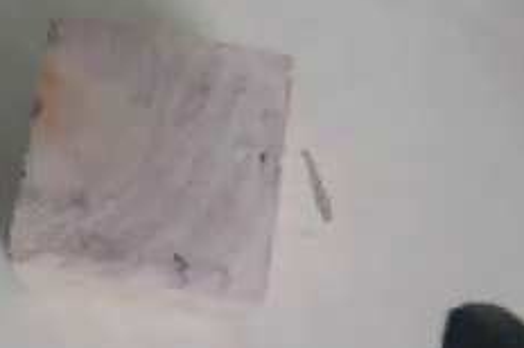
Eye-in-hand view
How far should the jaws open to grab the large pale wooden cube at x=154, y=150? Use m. Approximately 0.038 m.
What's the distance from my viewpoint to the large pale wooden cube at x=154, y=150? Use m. Estimated at 0.165 m.
